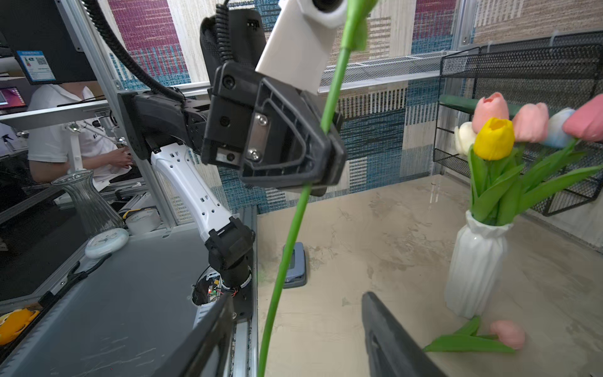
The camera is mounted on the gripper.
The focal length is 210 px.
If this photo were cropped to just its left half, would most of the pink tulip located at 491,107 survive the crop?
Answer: no
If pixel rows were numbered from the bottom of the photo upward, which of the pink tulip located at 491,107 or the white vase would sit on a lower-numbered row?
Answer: the white vase
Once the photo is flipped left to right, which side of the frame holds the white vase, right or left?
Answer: left
